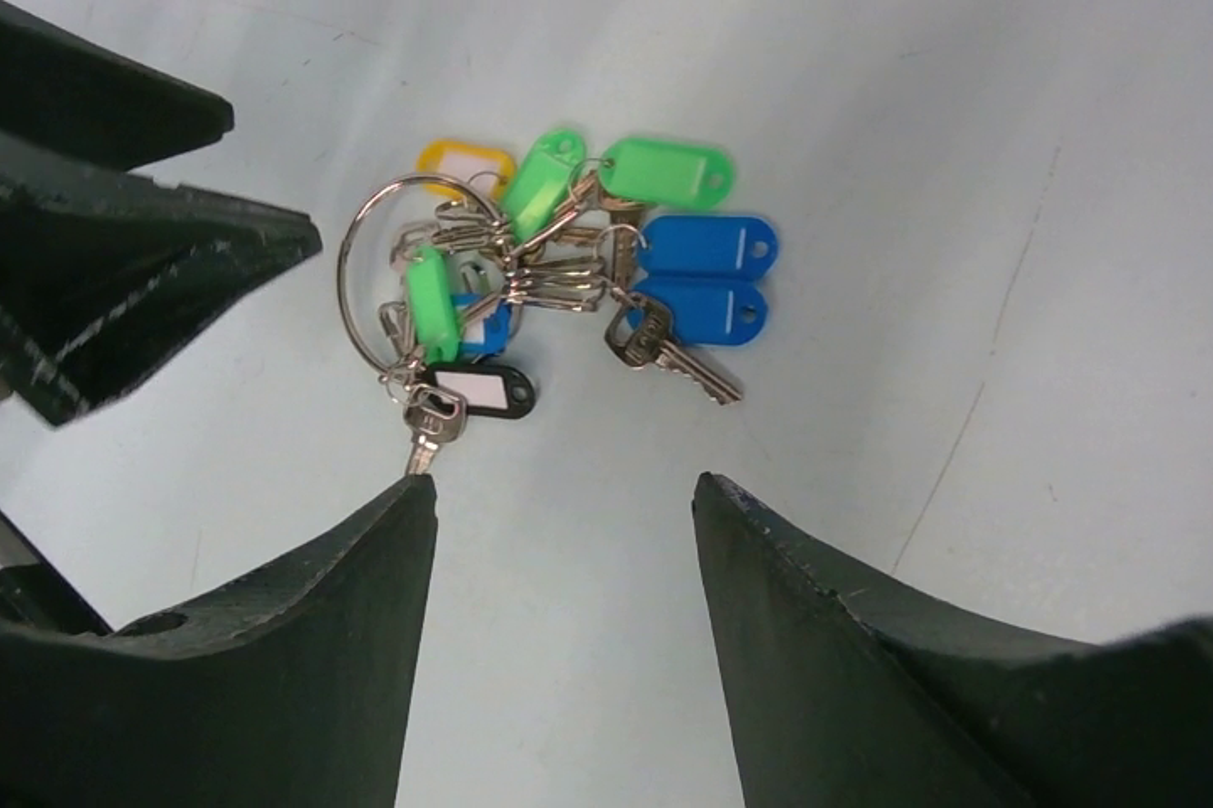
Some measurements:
1. hey, in this photo is the blue key at (696, 244) on the left or right side of the thin metal key at (433, 416)?
right
2. The direction from the blue key at (696, 244) to the thin metal key at (433, 416) in the image: down or up?
down
3. left or right: which way does the green key at (662, 172) go to reach the thin metal key at (433, 416)?
left
